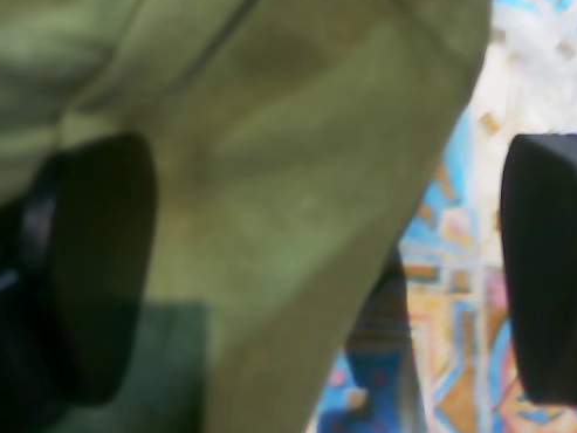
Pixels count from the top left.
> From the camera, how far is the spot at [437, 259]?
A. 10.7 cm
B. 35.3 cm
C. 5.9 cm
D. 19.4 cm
D
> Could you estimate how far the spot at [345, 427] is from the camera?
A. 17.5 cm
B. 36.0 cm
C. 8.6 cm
A
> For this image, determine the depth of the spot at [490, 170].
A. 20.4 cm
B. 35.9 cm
A
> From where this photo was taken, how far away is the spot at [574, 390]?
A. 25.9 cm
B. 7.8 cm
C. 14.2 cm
B
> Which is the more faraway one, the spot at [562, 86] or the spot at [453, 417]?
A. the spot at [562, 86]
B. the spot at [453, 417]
A
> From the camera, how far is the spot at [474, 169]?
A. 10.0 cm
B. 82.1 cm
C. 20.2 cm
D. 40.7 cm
C
